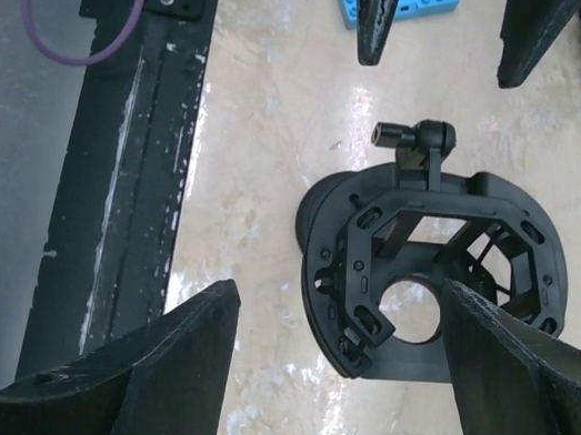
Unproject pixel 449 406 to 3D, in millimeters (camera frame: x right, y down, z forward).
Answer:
(154, 184, 448)

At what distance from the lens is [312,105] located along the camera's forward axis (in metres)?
0.50

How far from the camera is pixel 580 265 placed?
47.6cm

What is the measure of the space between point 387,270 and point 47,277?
35.5 cm

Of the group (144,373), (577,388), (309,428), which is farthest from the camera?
(309,428)

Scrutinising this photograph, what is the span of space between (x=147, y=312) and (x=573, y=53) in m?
0.53

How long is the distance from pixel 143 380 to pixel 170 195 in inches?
16.00

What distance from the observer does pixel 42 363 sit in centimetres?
44.2

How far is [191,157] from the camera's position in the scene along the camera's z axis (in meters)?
0.49

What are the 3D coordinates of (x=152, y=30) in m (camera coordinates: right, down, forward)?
(-0.137, -0.188, 0.507)

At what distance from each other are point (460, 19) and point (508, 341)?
20.33 inches

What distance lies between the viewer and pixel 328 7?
522mm

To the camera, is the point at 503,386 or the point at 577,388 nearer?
the point at 577,388

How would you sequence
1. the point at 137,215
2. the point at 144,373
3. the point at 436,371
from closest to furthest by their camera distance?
the point at 144,373
the point at 436,371
the point at 137,215

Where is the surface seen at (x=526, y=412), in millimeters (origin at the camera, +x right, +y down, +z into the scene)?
(41, 34, 78)

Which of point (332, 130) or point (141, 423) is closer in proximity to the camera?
point (141, 423)

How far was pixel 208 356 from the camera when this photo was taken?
12.0 cm

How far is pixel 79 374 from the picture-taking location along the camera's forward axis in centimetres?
8.2

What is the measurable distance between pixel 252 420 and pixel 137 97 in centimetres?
32.8

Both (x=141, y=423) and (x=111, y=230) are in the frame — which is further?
(x=111, y=230)

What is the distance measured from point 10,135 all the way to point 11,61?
0.07 m

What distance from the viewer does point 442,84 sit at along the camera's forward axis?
510 millimetres

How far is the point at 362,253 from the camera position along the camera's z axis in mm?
167
